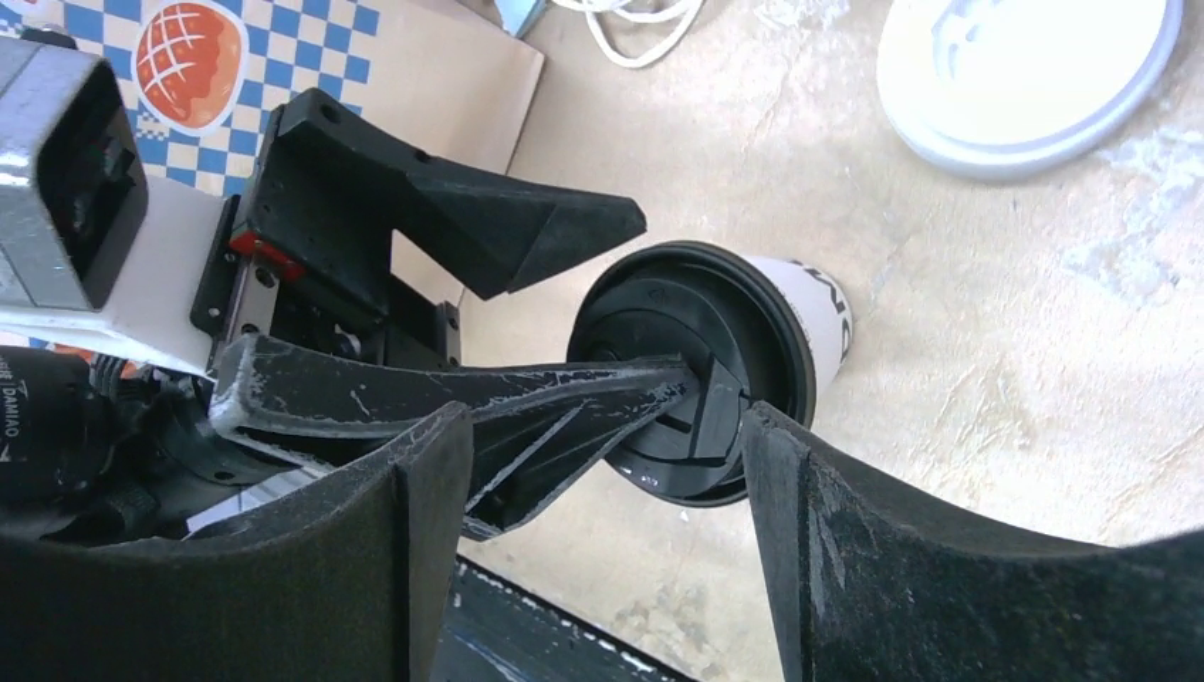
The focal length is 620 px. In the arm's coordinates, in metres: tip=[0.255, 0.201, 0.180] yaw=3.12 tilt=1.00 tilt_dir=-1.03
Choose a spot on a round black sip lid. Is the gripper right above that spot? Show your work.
Round black sip lid: at (683, 301)
Going straight down, the gripper lands at: (848, 356)
Gap right in the picture ≈ -0.009 m
Gap up in the picture ≈ 0.026 m
Picture right, in the arm's axes = (cos(yaw), sin(yaw)) = (cos(3.12), sin(3.12)) = (-1.000, 0.022)
Picture up, in the arm's axes = (-sin(yaw), cos(yaw)) = (-0.022, -1.000)
Move = gap right × picture right + gap up × picture up = -0.009 × (-1.000, 0.022) + 0.026 × (-0.022, -1.000) = (0.008, -0.026) m
Goal = tip + move = (0.255, 0.201) + (0.008, -0.026) = (0.263, 0.175) m
Distance to move = √(0.008² + (-0.026)²) = 0.027 m
Lined up (within 0.02 m)? 0.027 ≥ 0.02, so no
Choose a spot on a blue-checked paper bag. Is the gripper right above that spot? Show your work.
Blue-checked paper bag: at (415, 63)
Going straight down, the gripper lands at: (848, 356)
Gap right in the picture ≈ -0.204 m
Gap up in the picture ≈ 0.151 m
Picture right, in the arm's axes = (cos(yaw), sin(yaw)) = (cos(3.12), sin(3.12)) = (-1.000, 0.022)
Picture up, in the arm's axes = (-sin(yaw), cos(yaw)) = (-0.022, -1.000)
Move = gap right × picture right + gap up × picture up = -0.204 × (-1.000, 0.022) + 0.151 × (-0.022, -1.000) = (0.201, -0.155) m
Goal = tip + move = (0.255, 0.201) + (0.201, -0.155) = (0.456, 0.046) m
Distance to move = √(0.201² + (-0.155)²) = 0.254 m
Lined up (within 0.02 m)? 0.254 ≥ 0.02, so no
